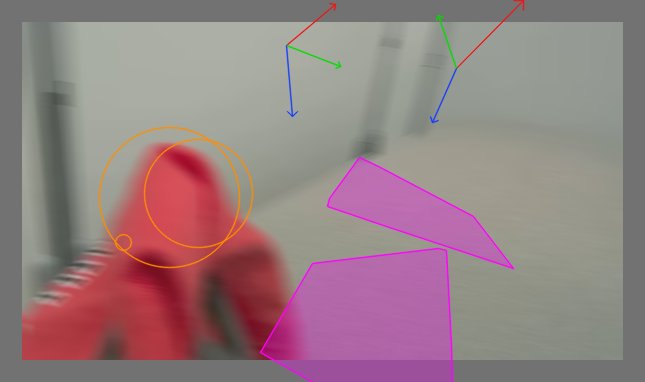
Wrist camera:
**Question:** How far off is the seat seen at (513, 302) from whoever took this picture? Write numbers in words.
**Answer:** Twenty-two inches.

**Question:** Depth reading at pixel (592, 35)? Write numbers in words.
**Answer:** Fifty-two inches.

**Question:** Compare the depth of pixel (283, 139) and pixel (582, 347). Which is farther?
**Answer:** Pixel (283, 139).

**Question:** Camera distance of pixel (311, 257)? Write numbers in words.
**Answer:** Twenty-four inches.

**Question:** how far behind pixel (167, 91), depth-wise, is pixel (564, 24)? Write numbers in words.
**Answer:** Eighteen inches.

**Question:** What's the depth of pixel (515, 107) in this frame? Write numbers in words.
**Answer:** Fifty-seven inches.

